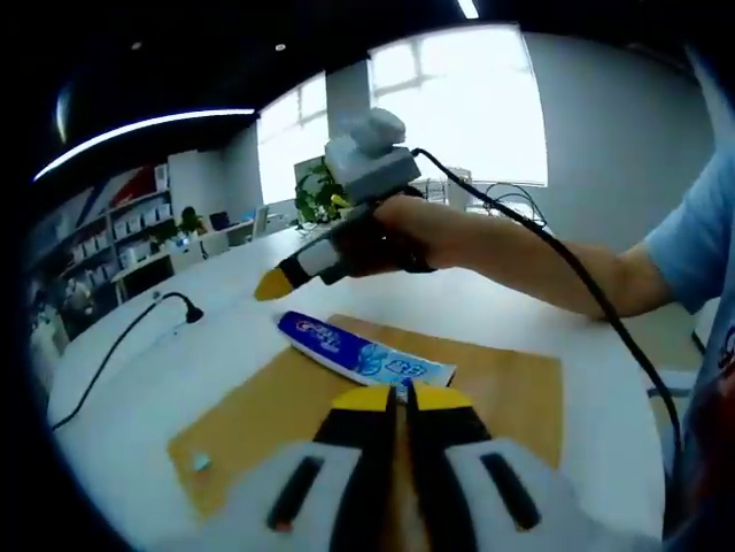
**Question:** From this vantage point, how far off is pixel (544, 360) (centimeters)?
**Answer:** Around 14.8 cm.

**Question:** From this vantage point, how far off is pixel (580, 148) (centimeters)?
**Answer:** Around 139.8 cm.

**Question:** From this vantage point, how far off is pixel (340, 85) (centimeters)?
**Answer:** Around 218.2 cm.

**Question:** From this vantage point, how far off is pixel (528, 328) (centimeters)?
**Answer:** Around 23.4 cm.

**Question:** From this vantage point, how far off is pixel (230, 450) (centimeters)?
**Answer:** Around 9.3 cm.

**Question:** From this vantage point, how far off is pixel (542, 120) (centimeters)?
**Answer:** Around 148.0 cm.

